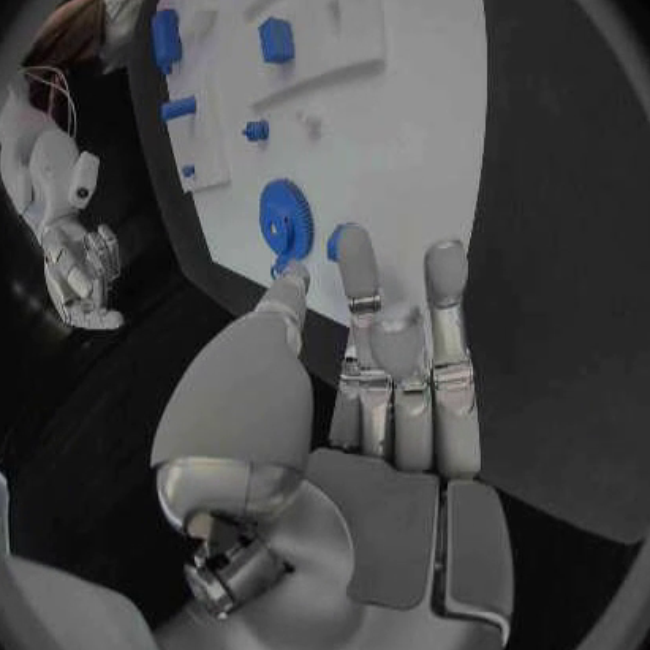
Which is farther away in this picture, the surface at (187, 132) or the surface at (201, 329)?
The surface at (201, 329)
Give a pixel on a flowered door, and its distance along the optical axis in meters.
No flowered door visible
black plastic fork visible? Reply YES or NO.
NO
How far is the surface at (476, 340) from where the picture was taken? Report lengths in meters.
Approx. 0.140 metres
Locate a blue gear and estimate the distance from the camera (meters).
(282, 222), 0.177 metres
